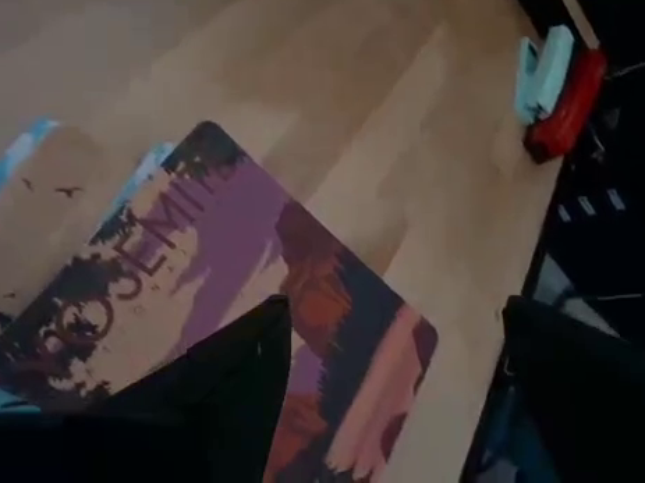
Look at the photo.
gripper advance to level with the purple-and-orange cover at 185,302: 0.103 meters
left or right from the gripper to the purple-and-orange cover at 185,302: Left
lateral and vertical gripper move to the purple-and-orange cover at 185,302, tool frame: Left: 0.095 meters / down: 0.052 meters
